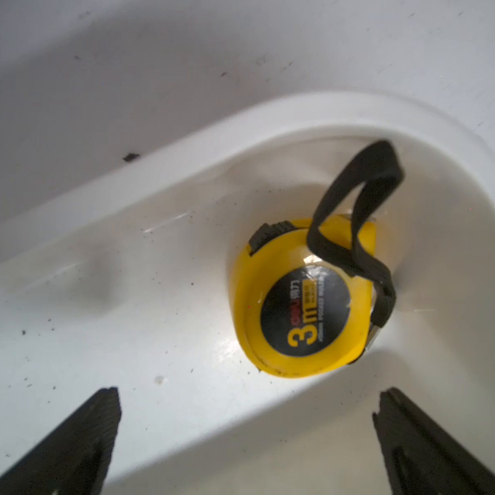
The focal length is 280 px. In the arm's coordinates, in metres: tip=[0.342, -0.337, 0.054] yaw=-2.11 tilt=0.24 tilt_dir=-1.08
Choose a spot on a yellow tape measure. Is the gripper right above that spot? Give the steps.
Yellow tape measure: pixel (304, 300)
Going straight down, the gripper lands at: (239, 333)
Error right in the picture ≈ 0.021 m
Error up in the picture ≈ 0.028 m
Picture right, in the arm's axes = (cos(yaw), sin(yaw)) = (cos(-2.11), sin(-2.11)) = (-0.513, -0.858)
Picture up, in the arm's axes = (-sin(yaw), cos(yaw)) = (0.858, -0.513)
Move = error right × picture right + error up × picture up = 0.021 × (-0.513, -0.858) + 0.028 × (0.858, -0.513) = (0.013, -0.032) m
Target = tip + move = (0.342, -0.337) + (0.013, -0.032) = (0.355, -0.369) m
Distance to move = √(0.013² + (-0.032)²) = 0.035 m
Lined up (within 0.02 m)? 0.035 ≥ 0.02, so no
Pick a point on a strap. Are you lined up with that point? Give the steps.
Strap: pixel (362, 183)
Going straight down, the gripper lands at: (239, 333)
Error right in the picture ≈ 0.022 m
Error up in the picture ≈ 0.069 m
Picture right, in the arm's axes = (cos(yaw), sin(yaw)) = (cos(-2.11), sin(-2.11)) = (-0.513, -0.858)
Picture up, in the arm's axes = (-sin(yaw), cos(yaw)) = (0.858, -0.513)
Move = error right × picture right + error up × picture up = 0.022 × (-0.513, -0.858) + 0.069 × (0.858, -0.513) = (0.048, -0.054) m
Target = tip + move = (0.342, -0.337) + (0.048, -0.054) = (0.390, -0.391) m
Distance to move = √(0.048² + (-0.054)²) = 0.072 m
Lined up (within 0.02 m)? 0.072 ≥ 0.02, so no
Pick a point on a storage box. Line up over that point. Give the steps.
Storage box: pixel (480, 179)
Going straight down, the gripper lands at: (239, 333)
Error right in the picture ≈ 0.042 m
Error up in the picture ≈ 0.070 m
Picture right, in the arm's axes = (cos(yaw), sin(yaw)) = (cos(-2.11), sin(-2.11)) = (-0.513, -0.858)
Picture up, in the arm's axes = (-sin(yaw), cos(yaw)) = (0.858, -0.513)
Move = error right × picture right + error up × picture up = 0.042 × (-0.513, -0.858) + 0.070 × (0.858, -0.513) = (0.039, -0.072) m
Target = tip + move = (0.342, -0.337) + (0.039, -0.072) = (0.381, -0.409) m
Distance to move = √(0.039² + (-0.072)²) = 0.082 m
Lined up already (within 0.02 m)? 0.082 ≥ 0.02, so no
